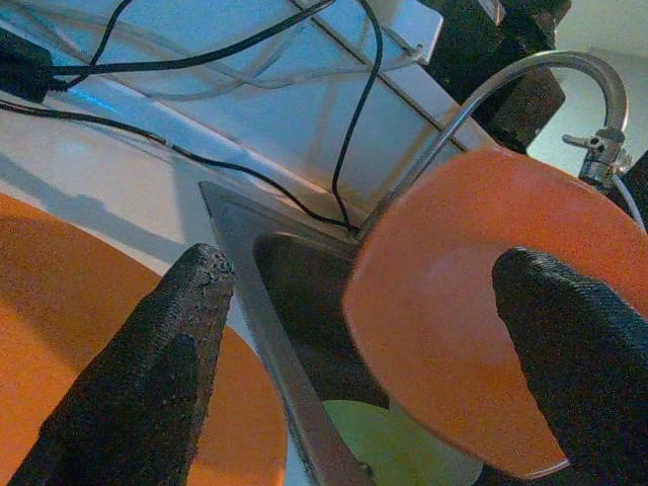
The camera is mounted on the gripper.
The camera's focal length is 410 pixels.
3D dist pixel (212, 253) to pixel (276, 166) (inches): 16.6
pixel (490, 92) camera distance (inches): 19.4
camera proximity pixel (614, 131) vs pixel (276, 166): pixel (614, 131)
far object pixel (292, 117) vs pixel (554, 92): pixel (554, 92)
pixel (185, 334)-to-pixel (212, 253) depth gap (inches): 0.9
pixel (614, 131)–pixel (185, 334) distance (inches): 17.4
